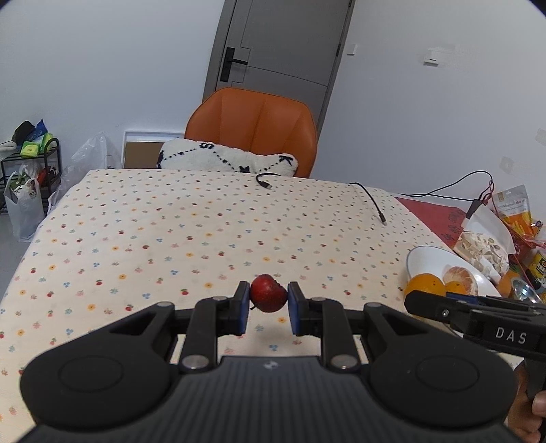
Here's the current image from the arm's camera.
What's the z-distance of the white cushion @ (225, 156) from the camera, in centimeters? 81.9 cm
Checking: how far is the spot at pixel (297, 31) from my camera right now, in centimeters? 132.5 cm
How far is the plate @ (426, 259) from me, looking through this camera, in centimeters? 33.2 cm
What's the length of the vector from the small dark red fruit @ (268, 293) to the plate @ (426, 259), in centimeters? 30.4 cm
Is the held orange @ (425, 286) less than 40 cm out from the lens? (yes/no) Yes
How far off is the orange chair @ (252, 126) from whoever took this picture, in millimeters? 903 mm
